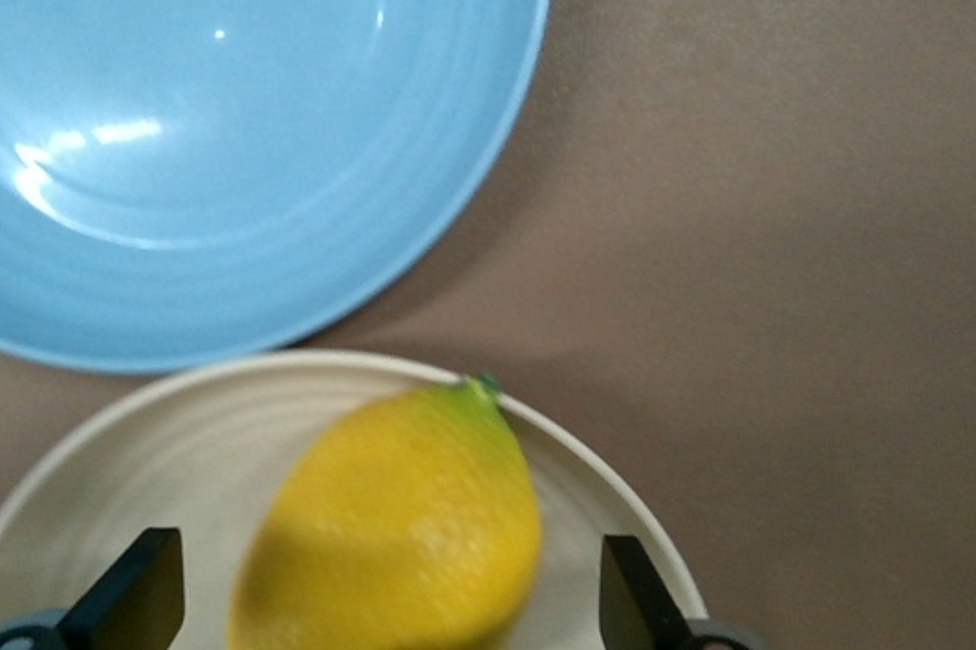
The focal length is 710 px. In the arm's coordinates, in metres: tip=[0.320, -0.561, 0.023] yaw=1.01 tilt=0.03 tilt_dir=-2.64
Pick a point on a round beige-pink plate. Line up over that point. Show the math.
Round beige-pink plate: at (196, 458)
Spot straight below the gripper: (393, 568)
Offset right in the image ~ -0.051 m
Offset up in the image ~ 0.022 m
Image right, in the arm's axes = (cos(yaw), sin(yaw)) = (cos(1.01), sin(1.01)) = (0.532, 0.847)
Image up, in the arm's axes = (-sin(yaw), cos(yaw)) = (-0.847, 0.532)
Move = offset right * image right + offset up * image up = -0.051 * (0.532, 0.847) + 0.022 * (-0.847, 0.532) = (-0.046, -0.031) m
Goal = tip + move = (0.320, -0.561) + (-0.046, -0.031) = (0.274, -0.592) m
Distance to move = sqrt((-0.046)**2 + (-0.031)**2) = 0.055 m
Already lined up (within 0.02 m)? 0.055 >= 0.02, so no
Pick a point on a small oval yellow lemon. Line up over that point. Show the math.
Small oval yellow lemon: at (390, 577)
Spot straight below the gripper: (393, 568)
Offset right in the image ~ 0.002 m
Offset up in the image ~ 0.013 m
Image right, in the arm's axes = (cos(yaw), sin(yaw)) = (cos(1.01), sin(1.01)) = (0.532, 0.847)
Image up, in the arm's axes = (-sin(yaw), cos(yaw)) = (-0.847, 0.532)
Move = offset right * image right + offset up * image up = 0.002 * (0.532, 0.847) + 0.013 * (-0.847, 0.532) = (-0.010, 0.009) m
Goal = tip + move = (0.320, -0.561) + (-0.010, 0.009) = (0.310, -0.552) m
Distance to move = sqrt((-0.010)**2 + 0.009**2) = 0.013 m
Already lined up (within 0.02 m)? 0.013 < 0.02, so yes
